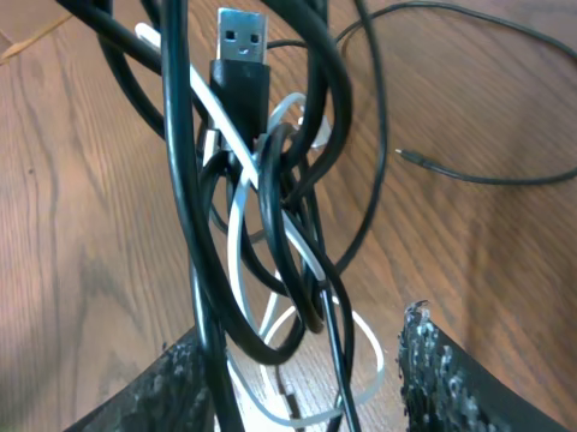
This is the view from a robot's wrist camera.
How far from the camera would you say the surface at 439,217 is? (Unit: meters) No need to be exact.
0.28 meters.
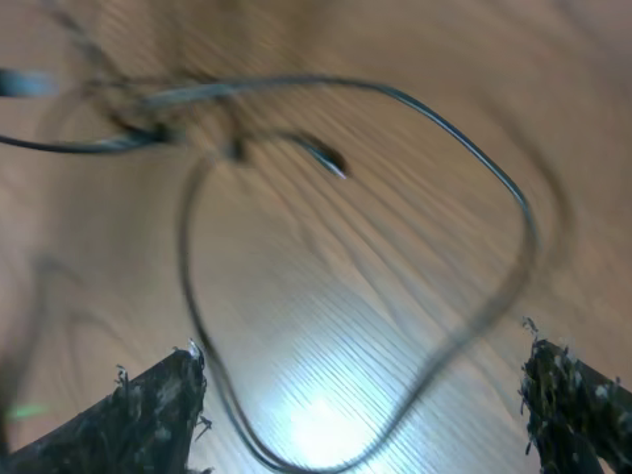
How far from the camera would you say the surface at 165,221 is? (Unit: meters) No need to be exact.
0.41 meters.
